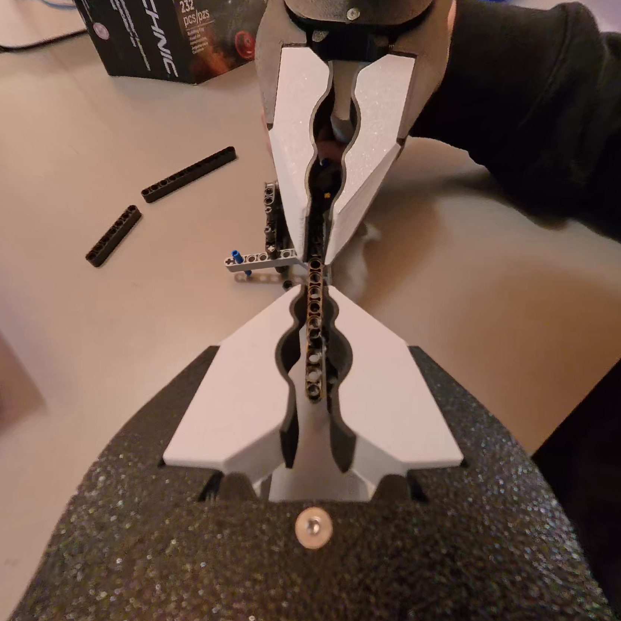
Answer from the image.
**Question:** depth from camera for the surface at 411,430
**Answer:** around 6.9 centimetres

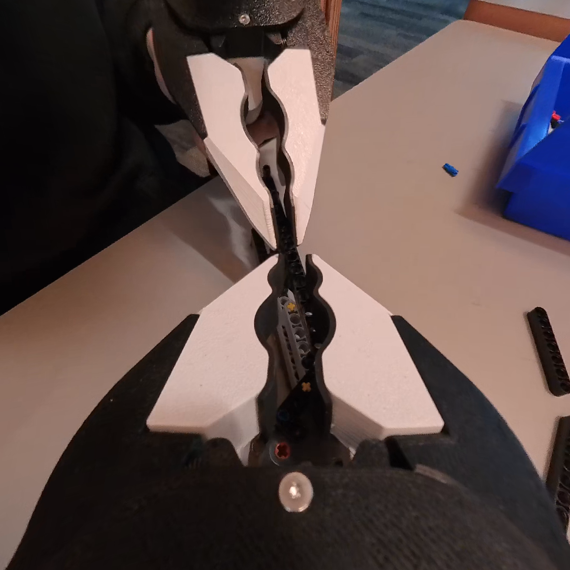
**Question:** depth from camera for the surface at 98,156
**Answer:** around 24.5 centimetres

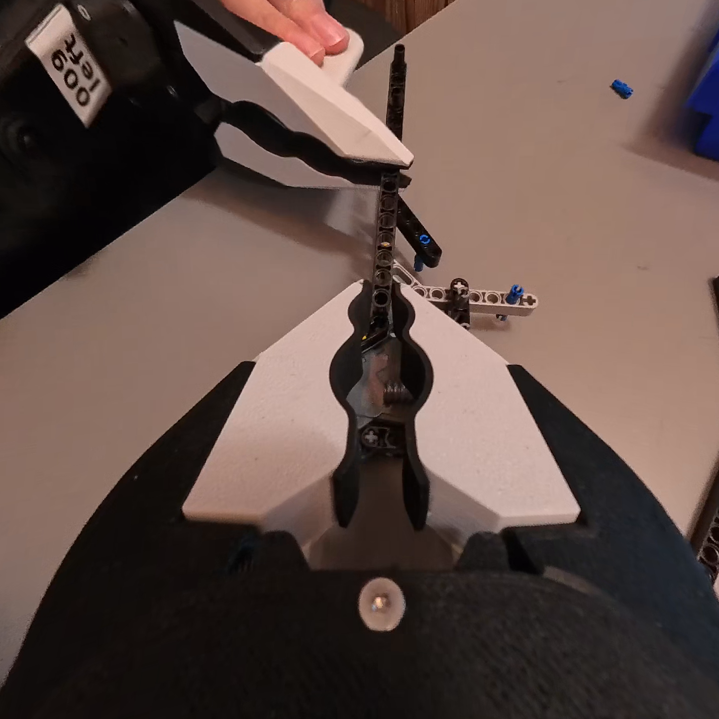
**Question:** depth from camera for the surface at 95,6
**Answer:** around 15.8 centimetres

